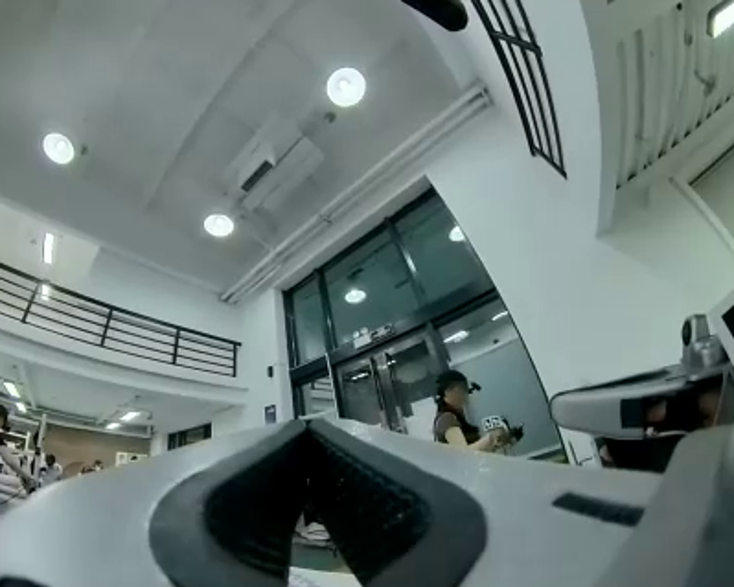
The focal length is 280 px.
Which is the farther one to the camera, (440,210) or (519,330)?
(440,210)

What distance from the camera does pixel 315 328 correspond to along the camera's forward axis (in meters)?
5.140

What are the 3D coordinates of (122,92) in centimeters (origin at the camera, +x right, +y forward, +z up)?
(-376.4, 276.4, 333.4)

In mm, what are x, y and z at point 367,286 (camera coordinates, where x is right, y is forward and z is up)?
(6, 4736, 124)

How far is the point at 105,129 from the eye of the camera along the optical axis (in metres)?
3.037

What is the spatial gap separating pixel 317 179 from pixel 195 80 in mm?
2902

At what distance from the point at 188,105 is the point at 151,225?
105.01 inches

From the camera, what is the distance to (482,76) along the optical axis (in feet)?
11.030

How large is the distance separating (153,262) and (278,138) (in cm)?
346.0

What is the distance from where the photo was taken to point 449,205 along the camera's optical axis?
386.7cm

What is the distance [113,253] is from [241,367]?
3548mm

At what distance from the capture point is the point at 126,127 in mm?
3209

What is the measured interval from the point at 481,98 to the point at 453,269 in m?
2.644

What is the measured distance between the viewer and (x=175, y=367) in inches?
153.55

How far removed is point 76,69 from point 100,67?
0.447 meters

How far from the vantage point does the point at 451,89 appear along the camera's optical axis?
441.4cm

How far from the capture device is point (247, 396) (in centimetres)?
495.0

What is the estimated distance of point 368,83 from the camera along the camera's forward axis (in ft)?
13.489

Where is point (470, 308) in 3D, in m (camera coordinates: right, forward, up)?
(1.308, 3.562, -0.187)

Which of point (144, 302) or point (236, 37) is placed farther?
point (144, 302)
